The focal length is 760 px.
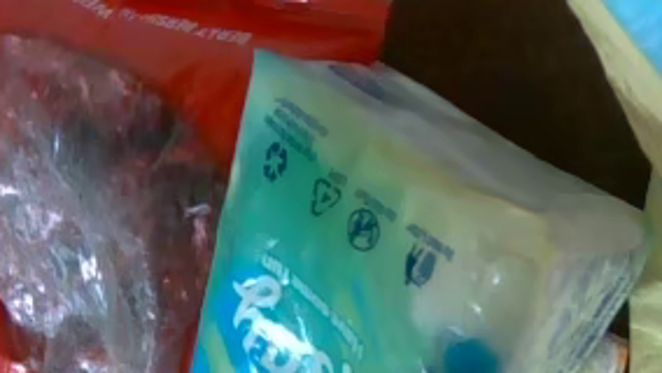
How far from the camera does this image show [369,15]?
11.4cm

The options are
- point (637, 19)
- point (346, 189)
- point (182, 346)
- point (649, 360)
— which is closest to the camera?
point (637, 19)

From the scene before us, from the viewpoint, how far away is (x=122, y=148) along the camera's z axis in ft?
0.433

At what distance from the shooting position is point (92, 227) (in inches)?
5.47

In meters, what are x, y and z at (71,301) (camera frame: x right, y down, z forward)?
(-0.049, 0.022, 0.149)

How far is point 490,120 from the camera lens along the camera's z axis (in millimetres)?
132

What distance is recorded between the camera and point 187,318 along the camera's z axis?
128 millimetres

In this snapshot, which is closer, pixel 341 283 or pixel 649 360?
pixel 341 283

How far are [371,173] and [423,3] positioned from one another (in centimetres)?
6.2

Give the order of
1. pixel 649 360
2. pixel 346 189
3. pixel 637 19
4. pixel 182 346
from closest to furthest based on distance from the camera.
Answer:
pixel 637 19, pixel 346 189, pixel 649 360, pixel 182 346

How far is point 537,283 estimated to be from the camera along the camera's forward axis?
0.240ft

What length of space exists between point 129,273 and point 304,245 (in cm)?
5.4

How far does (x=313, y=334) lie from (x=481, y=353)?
23 millimetres

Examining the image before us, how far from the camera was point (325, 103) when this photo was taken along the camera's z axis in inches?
3.53

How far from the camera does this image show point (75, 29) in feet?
0.449

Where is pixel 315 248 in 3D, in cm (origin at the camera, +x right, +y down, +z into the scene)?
(-0.1, 0.7, 8.9)

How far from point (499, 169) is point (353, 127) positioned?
1.8cm

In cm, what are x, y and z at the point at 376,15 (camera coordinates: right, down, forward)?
(0.7, -2.6, 11.4)

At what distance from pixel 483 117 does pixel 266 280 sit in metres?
0.056

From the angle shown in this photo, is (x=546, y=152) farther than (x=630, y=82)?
Yes

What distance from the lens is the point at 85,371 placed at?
0.500 feet
